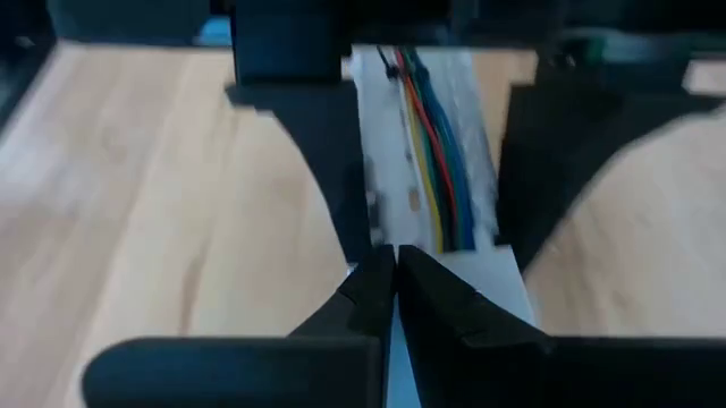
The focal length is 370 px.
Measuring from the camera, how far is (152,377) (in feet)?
0.117

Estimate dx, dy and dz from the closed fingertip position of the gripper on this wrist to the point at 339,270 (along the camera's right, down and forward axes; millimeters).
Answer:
(-20, 8, 40)

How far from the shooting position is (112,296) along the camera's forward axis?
15.0cm

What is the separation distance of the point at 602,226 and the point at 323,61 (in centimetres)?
13.7

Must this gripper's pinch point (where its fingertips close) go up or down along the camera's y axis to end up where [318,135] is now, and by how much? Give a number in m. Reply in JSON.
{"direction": "up", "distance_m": 0.034}

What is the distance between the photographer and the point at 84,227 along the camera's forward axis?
0.166 m

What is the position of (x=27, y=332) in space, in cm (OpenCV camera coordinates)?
(-13.2, 5.1, 14.5)

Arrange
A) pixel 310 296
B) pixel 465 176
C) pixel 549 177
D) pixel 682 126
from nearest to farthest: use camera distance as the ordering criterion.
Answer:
pixel 549 177 < pixel 465 176 < pixel 310 296 < pixel 682 126

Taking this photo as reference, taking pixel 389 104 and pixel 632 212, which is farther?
pixel 632 212

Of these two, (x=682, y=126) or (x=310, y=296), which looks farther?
(x=682, y=126)

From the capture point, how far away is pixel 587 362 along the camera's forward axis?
36 mm

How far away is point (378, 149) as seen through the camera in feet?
0.406

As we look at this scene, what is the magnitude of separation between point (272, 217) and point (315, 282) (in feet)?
0.119

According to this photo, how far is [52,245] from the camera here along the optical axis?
16.2 centimetres

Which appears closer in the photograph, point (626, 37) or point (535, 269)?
point (626, 37)

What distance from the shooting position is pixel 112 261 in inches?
6.19

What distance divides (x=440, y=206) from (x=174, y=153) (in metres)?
0.138

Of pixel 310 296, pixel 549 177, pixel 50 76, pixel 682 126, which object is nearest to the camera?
pixel 549 177

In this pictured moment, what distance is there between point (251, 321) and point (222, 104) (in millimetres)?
116

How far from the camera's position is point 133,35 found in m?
0.068

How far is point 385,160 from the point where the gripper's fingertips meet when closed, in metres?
0.035

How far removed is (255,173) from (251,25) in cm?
11.0

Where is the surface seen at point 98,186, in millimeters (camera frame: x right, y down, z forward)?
(-126, -9, 176)

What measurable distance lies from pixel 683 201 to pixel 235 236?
7.50 inches

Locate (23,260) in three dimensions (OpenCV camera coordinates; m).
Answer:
(-0.148, 0.024, 0.160)

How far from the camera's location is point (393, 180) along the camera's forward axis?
118 millimetres

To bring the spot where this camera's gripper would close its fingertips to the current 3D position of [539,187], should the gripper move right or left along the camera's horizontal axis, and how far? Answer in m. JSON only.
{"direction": "right", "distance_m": 0.037}
